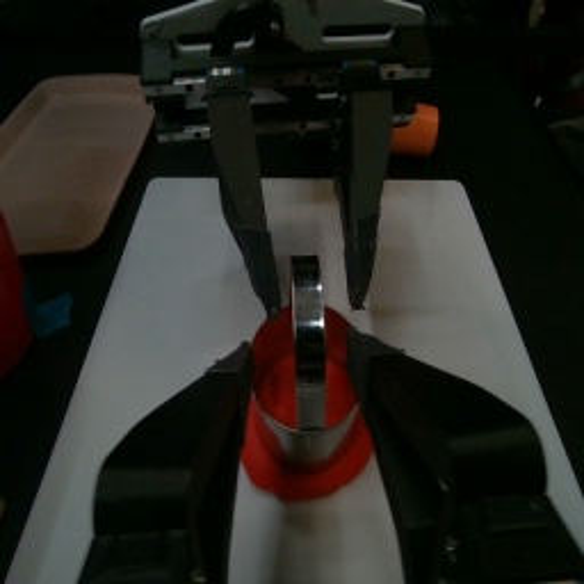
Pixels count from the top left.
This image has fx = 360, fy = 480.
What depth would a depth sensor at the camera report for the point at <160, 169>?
13.2 in
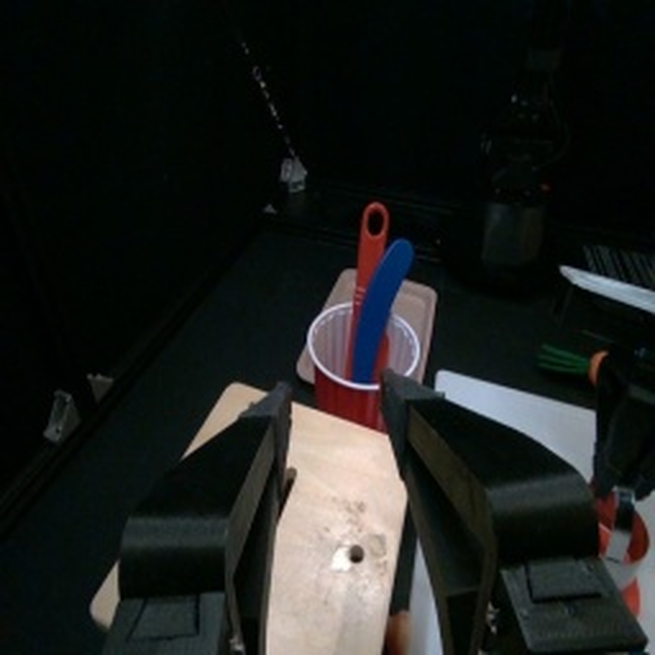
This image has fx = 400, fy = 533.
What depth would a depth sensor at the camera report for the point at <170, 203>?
22.3 in
